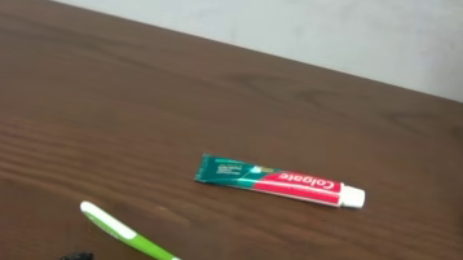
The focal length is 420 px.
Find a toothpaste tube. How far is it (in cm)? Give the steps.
Position in the image: (228, 172)
Endpoints: (199, 167), (363, 201)
Size in pixels = √((363 − 199)² + (201 − 167)²) = 167 px
Real size ≈ 14.7 cm
Depth = focal length × real size ÷ size in pixels = 420 × 14.7 ÷ 167 = 37.0 cm
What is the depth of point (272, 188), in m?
0.363
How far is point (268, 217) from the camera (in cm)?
34.5
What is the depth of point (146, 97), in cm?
44.8
